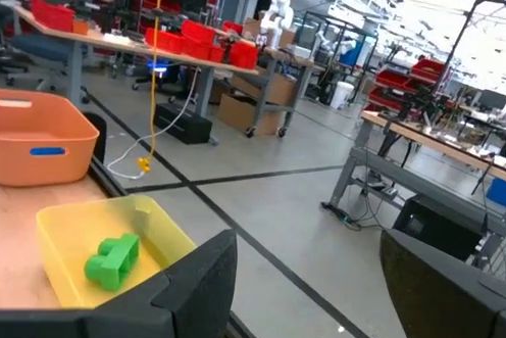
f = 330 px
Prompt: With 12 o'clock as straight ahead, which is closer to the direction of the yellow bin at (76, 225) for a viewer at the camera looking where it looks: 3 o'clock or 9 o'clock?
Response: 9 o'clock

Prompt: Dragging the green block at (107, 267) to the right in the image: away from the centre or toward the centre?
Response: toward the centre

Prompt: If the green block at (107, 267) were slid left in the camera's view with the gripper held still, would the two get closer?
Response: no

